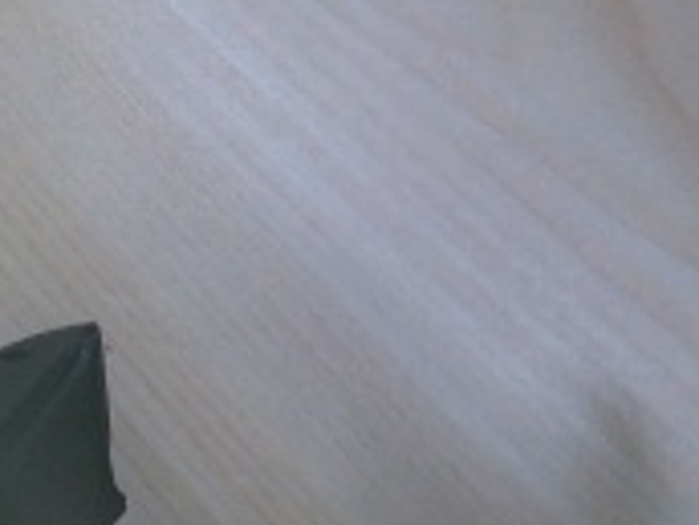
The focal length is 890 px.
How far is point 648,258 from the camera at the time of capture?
5.48 inches

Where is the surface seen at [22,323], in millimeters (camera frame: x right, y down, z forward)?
(-53, 10, 144)

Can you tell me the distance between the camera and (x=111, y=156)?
0.15 m

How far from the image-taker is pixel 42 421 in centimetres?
7.8

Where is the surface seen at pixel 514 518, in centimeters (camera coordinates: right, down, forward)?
(2.5, 3.9, 13.2)

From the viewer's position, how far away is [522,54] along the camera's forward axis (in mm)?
148

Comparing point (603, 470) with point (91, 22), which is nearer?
point (603, 470)

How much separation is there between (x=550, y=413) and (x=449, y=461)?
1.7 centimetres

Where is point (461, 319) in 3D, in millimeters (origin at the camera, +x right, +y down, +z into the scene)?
(18, 9, 139)

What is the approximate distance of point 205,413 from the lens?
0.14m

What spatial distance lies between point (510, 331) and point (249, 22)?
2.68 inches

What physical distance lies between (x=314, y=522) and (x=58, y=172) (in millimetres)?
71

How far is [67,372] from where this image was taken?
3.35 inches

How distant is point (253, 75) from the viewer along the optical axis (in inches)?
5.92

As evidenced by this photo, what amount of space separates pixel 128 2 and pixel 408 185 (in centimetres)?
5.8

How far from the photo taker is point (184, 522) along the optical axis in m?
0.14

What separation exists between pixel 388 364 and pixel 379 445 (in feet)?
0.04

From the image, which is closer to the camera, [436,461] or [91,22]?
[436,461]

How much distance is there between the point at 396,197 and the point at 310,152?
16 millimetres

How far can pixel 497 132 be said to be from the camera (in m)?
0.15
